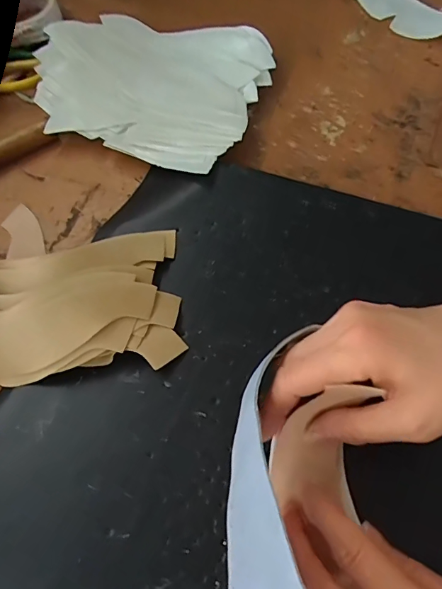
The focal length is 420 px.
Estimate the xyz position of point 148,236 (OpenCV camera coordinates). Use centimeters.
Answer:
(-5.8, -4.6, 33.8)

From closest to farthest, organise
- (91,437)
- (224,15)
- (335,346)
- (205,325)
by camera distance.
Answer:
(335,346) < (91,437) < (205,325) < (224,15)

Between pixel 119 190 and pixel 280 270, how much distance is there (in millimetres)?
182

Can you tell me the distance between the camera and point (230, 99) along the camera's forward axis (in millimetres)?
423

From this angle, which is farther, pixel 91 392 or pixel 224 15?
pixel 224 15

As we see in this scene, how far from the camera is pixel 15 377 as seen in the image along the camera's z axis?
0.295m

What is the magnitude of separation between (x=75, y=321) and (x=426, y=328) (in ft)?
0.698

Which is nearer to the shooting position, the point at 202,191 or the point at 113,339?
the point at 113,339

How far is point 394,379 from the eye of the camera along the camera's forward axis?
0.207 metres

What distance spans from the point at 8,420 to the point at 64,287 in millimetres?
98

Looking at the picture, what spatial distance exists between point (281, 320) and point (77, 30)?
1.321 ft

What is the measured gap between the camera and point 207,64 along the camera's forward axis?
449 millimetres

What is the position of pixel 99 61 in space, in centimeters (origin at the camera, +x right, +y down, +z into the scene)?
(-12.9, -24.8, 45.0)

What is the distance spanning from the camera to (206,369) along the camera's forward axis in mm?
295

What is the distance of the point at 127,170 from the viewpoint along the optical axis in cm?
41.3

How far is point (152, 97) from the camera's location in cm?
43.6

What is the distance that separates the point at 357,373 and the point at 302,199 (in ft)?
0.618

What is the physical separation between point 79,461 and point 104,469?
1.8 centimetres

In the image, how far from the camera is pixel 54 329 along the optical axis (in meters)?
0.287

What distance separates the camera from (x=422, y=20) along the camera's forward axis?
485 mm

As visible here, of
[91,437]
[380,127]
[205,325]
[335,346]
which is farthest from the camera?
[380,127]

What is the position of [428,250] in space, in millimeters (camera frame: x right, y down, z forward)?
(156, -33, 320)
